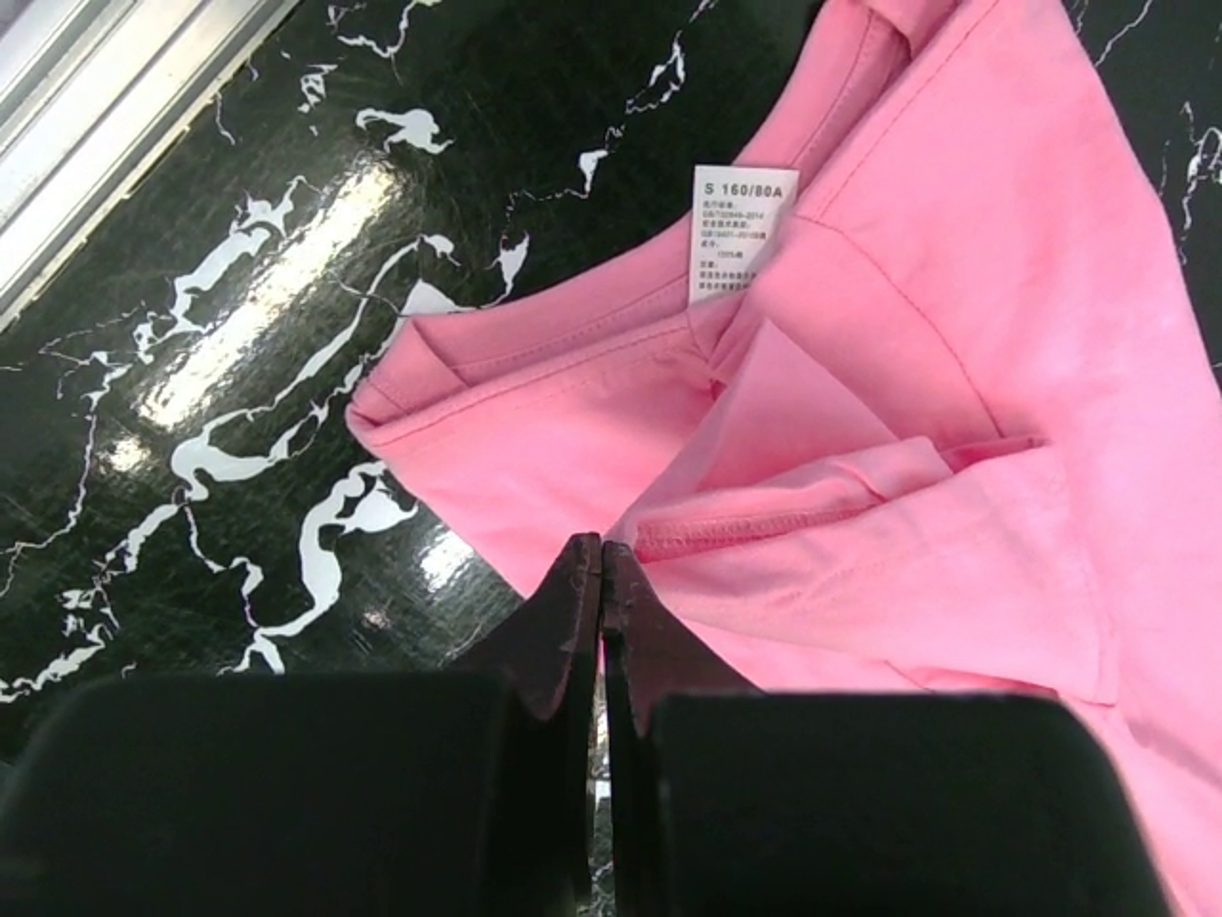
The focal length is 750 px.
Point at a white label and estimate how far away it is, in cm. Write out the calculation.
Position in the image: (739, 205)
Endpoints: (740, 290), (746, 169)
Size in the image = √((746 - 740)² + (290 - 169)²) = 121 px
Physical size ≈ 3.3 cm
Distance = focal length × physical size / size in the image = 750 × 3.3 / 121 = 20.5 cm
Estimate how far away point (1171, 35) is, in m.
0.223
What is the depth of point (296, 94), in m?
0.187
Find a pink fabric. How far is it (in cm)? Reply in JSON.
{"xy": [913, 463], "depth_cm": 20.6}
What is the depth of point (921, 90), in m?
0.199
